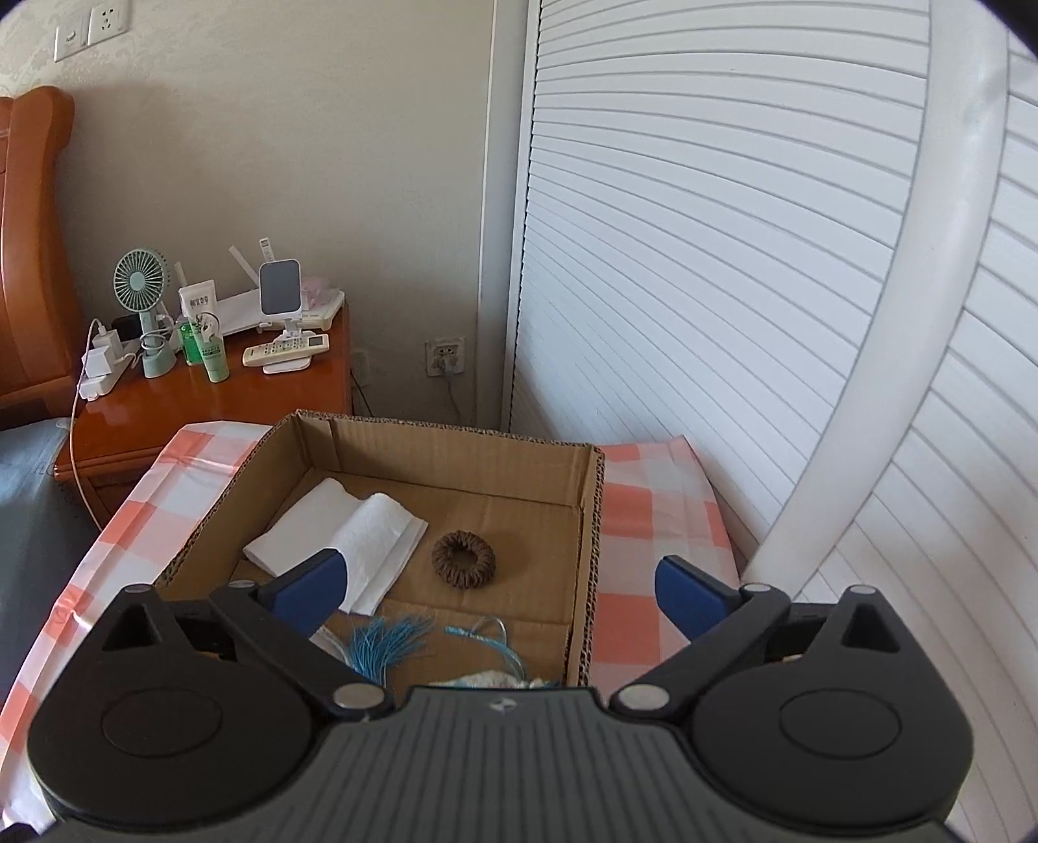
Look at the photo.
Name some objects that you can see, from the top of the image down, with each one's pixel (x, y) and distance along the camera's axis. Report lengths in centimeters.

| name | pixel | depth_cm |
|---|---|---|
| green handheld fan | [141, 276] | 56.4 |
| white tube | [197, 299] | 55.3 |
| green tube | [211, 350] | 60.1 |
| white remote control | [276, 351] | 64.8 |
| white power strip | [95, 388] | 57.9 |
| wooden nightstand | [119, 435] | 52.8 |
| cardboard box | [537, 503] | 38.7 |
| white cloth | [376, 537] | 33.1 |
| brown hair tie | [477, 574] | 31.5 |
| blue tassel | [376, 647] | 26.5 |

